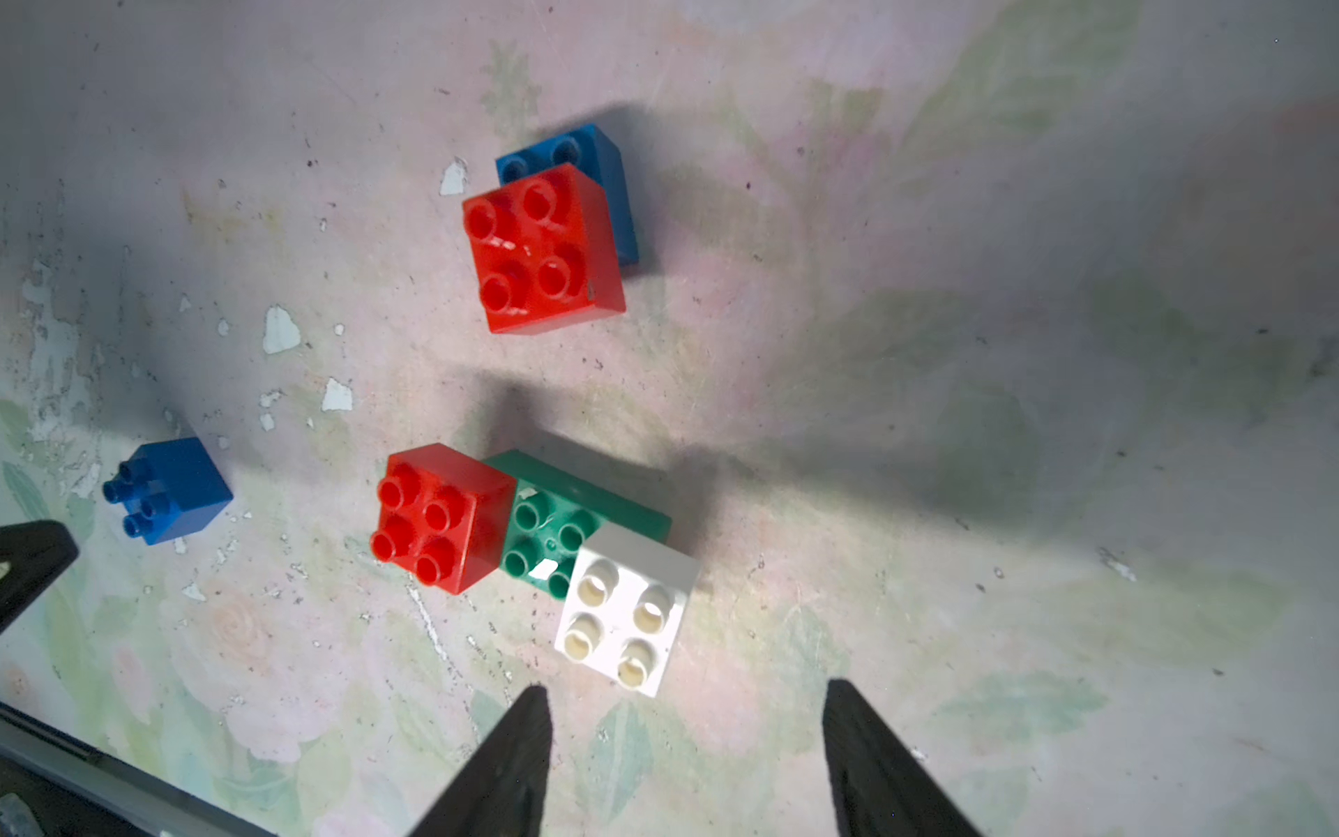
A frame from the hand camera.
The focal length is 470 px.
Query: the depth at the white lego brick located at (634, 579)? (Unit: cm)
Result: About 12.5 centimeters.
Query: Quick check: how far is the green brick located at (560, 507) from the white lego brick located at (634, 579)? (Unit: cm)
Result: ~3.8 centimeters
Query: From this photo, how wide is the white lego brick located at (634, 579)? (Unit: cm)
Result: It measures about 3.0 centimeters.
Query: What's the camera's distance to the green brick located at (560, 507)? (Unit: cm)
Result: It's about 14.9 centimeters away.
